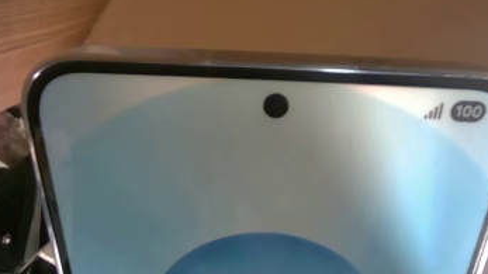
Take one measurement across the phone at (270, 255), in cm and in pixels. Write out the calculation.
True span ≈ 7.2 cm
Endpoints: (58, 255), (485, 255)
Span in the image = 485 − 58 = 427 px
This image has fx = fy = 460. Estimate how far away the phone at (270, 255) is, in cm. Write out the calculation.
Distance from the camera = focal length × true span ÷ span in the image = 460 × 7.2 ÷ 427 = 7.8 cm
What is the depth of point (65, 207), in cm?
7.3
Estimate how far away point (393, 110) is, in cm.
6.6
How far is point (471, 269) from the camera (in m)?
0.077
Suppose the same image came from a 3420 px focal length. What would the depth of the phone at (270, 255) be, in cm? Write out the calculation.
Distance from the camera = focal length × true span ÷ span in the image = 3420 × 7.2 ÷ 427 = 57.7 cm
